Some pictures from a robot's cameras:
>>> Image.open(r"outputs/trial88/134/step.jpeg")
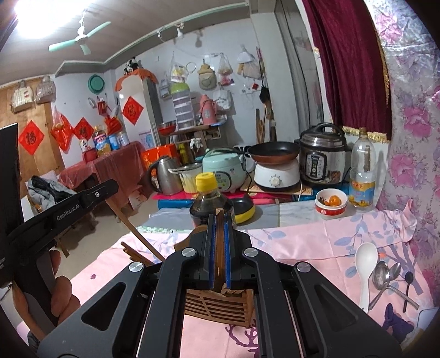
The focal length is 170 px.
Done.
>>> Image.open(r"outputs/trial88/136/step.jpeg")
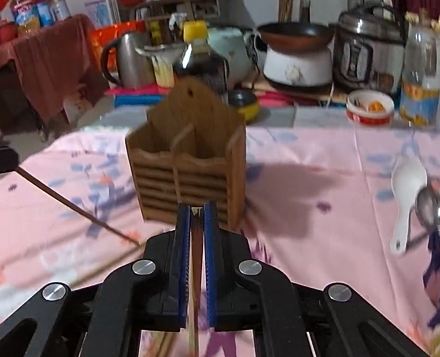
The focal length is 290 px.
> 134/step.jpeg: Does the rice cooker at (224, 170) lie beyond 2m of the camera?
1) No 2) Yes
1
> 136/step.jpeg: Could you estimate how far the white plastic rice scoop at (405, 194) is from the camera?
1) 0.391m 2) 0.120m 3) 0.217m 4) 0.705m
1
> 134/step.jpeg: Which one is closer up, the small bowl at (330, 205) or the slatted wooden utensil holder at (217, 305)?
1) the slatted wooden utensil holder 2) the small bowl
1
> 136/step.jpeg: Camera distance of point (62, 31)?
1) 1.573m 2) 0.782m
1
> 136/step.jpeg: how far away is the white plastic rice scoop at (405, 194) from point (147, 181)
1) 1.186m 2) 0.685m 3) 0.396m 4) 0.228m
3
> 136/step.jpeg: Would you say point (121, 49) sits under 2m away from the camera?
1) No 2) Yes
2
